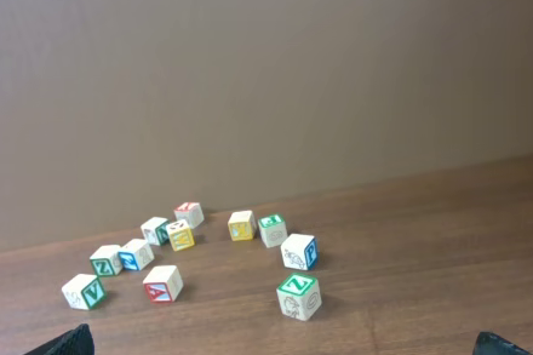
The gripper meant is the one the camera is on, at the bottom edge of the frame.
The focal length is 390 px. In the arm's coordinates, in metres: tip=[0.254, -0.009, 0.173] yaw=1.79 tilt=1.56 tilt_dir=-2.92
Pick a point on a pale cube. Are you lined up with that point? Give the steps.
Pale cube: pixel (298, 290)
Going straight down, the gripper lands: below the image
Gap right in the image: about -0.014 m
Gap up in the image: about 0.234 m
Image right, in the arm's axes = (cos(yaw), sin(yaw)) = (cos(1.79), sin(1.79)) = (-0.217, 0.976)
Image up, in the arm's axes = (-sin(yaw), cos(yaw)) = (-0.976, -0.217)
Move = gap right * image right + gap up * image up = -0.014 * (-0.217, 0.976) + 0.234 * (-0.976, -0.217) = (-0.225, -0.064) m
New position = tip + move = (0.254, -0.009) + (-0.225, -0.064) = (0.029, -0.073) m
Length of the move = sqrt((-0.225)^2 + (-0.064)^2) = 0.234 m
Lined up (within 0.02 m)? 0.234 >= 0.02, so no
